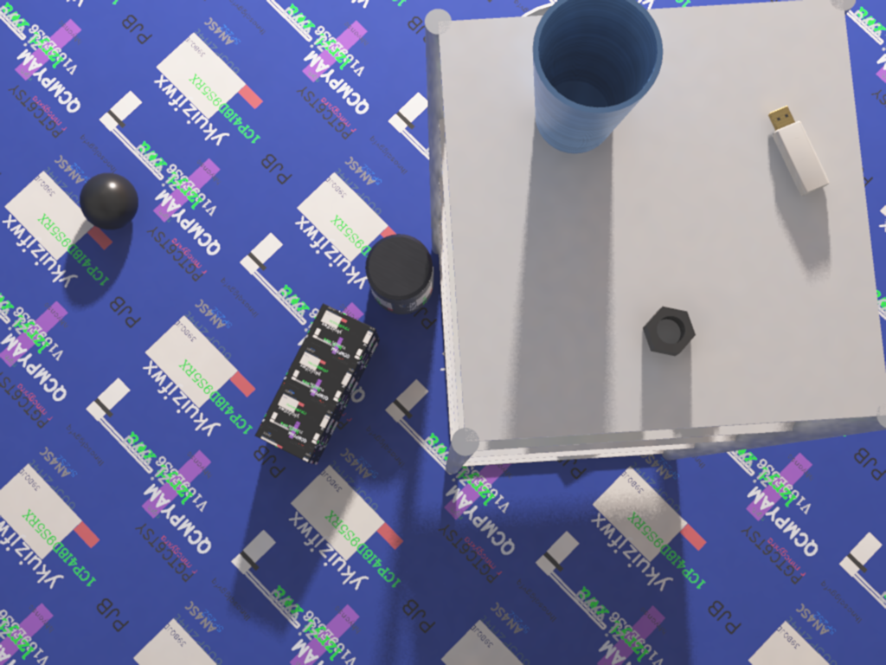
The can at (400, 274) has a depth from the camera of 1.28 m.
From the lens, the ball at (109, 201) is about 1.33 m away.
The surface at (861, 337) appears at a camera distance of 0.70 m.
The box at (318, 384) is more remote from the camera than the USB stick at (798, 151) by 0.57 m.
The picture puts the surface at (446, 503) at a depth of 1.35 m.
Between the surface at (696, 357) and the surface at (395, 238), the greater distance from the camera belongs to the surface at (395, 238).
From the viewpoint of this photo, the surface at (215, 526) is 1.35 m away.
